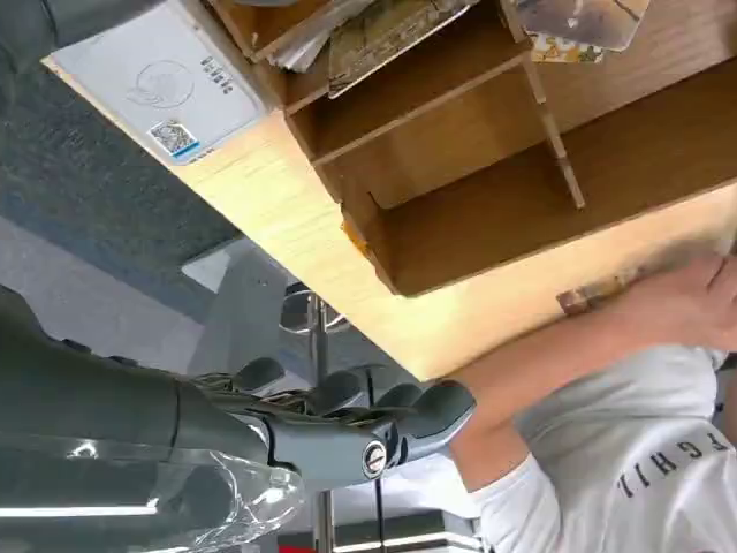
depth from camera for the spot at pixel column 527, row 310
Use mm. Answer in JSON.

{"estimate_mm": 553}

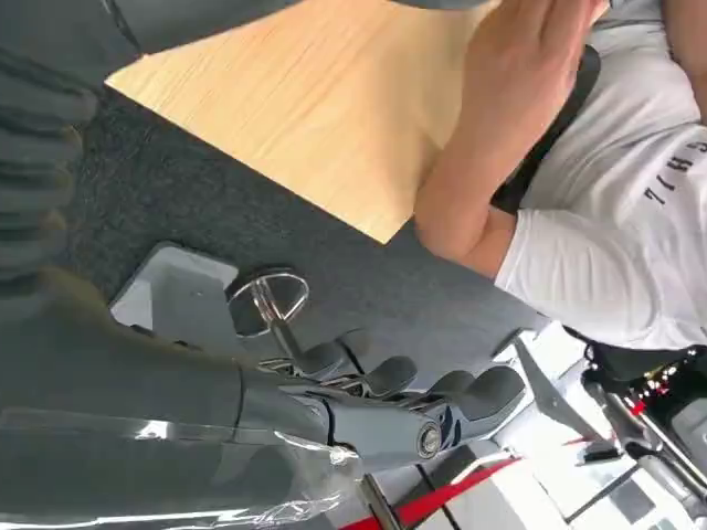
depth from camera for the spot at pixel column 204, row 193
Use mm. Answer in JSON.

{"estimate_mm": 1348}

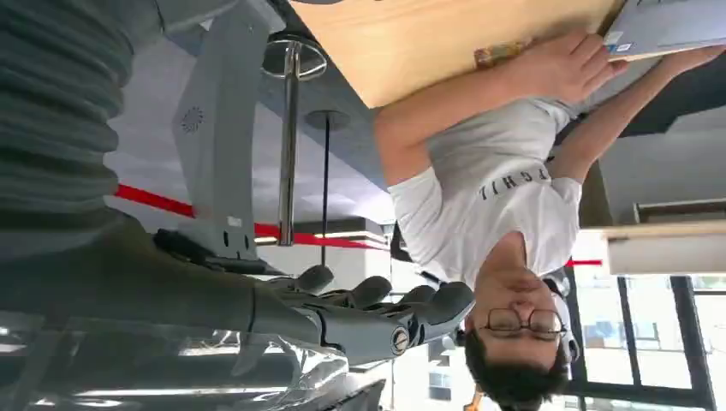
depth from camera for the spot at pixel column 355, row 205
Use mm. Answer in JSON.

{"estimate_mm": 4839}

